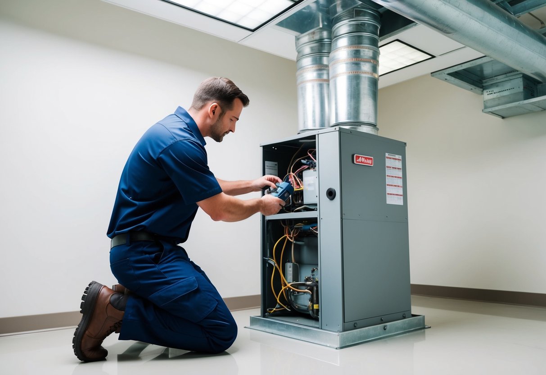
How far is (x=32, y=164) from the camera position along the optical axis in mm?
2586

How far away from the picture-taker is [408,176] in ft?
14.4

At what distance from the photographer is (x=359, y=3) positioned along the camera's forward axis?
2490mm

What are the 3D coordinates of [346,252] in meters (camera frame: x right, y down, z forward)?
(0.36, 0.32, 2.12)

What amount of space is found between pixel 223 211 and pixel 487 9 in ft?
5.65

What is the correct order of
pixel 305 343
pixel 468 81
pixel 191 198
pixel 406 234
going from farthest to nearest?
pixel 468 81
pixel 406 234
pixel 305 343
pixel 191 198

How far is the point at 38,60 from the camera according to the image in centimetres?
265

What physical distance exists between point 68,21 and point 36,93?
21.0 inches

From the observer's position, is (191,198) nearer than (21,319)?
Yes

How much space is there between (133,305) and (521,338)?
6.37 feet

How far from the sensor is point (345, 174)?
85.0 inches

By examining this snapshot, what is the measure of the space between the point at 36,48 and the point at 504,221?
3726 millimetres

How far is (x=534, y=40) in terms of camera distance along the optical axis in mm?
2562

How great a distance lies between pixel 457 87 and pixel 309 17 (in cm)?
205

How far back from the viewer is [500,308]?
3260mm

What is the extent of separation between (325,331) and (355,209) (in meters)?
0.62

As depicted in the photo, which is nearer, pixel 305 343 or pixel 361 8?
pixel 305 343

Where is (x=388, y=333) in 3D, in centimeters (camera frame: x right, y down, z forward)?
(61, 77, 225)

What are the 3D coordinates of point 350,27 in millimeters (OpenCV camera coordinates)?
(454, -931, 2488)

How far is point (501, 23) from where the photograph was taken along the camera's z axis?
230 centimetres

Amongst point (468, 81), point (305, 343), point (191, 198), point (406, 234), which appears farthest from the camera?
point (468, 81)

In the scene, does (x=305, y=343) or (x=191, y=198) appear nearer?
(x=191, y=198)

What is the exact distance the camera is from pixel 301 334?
85.6 inches
